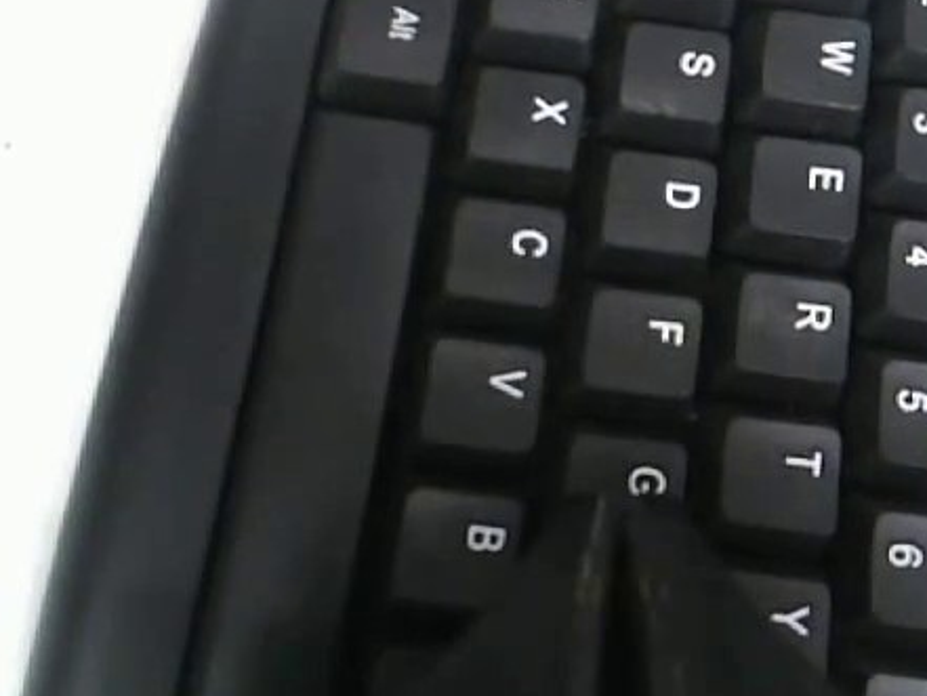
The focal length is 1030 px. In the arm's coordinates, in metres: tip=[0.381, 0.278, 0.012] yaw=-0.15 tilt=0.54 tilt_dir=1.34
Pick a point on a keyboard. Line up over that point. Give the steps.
Keyboard: pixel (766, 198)
Spot straight below the gripper: (615, 622)
Gap right in the picture ≈ 0.019 m
Gap up in the picture ≈ 0.053 m
Picture right, in the arm's axes = (cos(yaw), sin(yaw)) = (cos(-0.15), sin(-0.15)) = (0.989, -0.149)
Picture up, in the arm's axes = (-sin(yaw), cos(yaw)) = (0.149, 0.989)
Move = gap right · picture right + gap up · picture up = 0.019 · (0.989, -0.149) + 0.053 · (0.149, 0.989) = (0.027, 0.050) m
Target = tip + move = (0.381, 0.278) + (0.027, 0.050) = (0.408, 0.328) m
Distance to move = √(0.027² + 0.050²) = 0.057 m
Already lined up (within 0.02 m)? 0.057 ≥ 0.02, so no
